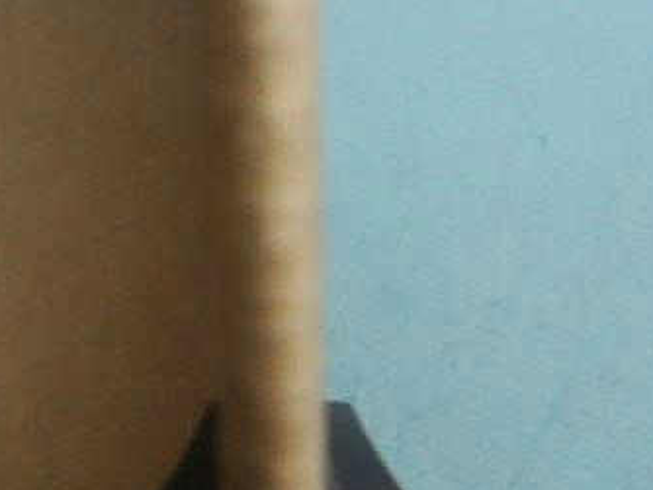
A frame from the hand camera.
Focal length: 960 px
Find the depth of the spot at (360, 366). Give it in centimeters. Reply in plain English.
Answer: Roughly 34.4 centimeters.
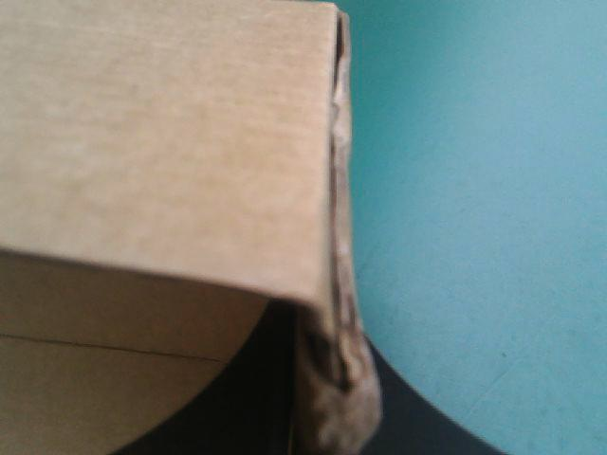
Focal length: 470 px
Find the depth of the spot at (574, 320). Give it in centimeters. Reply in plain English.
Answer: Roughly 22.0 centimeters.
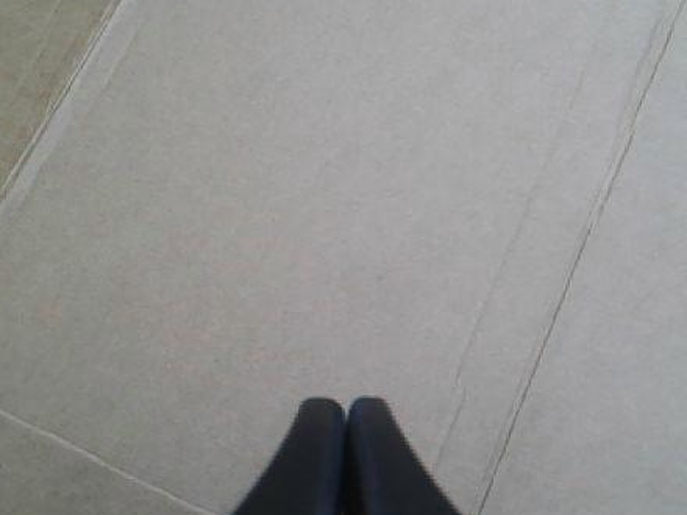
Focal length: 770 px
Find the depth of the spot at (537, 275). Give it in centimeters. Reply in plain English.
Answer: Roughly 25.1 centimeters.
